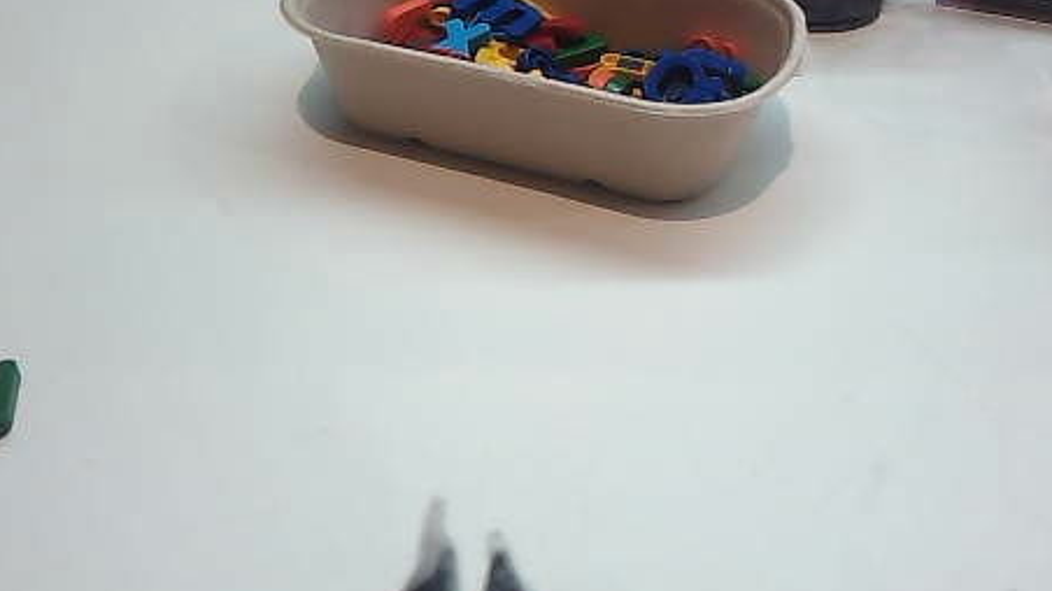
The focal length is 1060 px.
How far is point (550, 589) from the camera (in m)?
0.243
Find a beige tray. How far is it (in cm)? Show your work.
Position in the image: (652, 150)
Edges: (284, 15), (763, 99)
Apparent size = sqrt((763 - 284)^2 + (99 - 15)^2) = 486 px
Physical size: about 16.9 cm
Depth = focal length * physical size / apparent size = 1060 * 16.9 / 486 = 36.9 cm
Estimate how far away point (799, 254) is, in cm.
34.8
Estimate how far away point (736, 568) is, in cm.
24.9
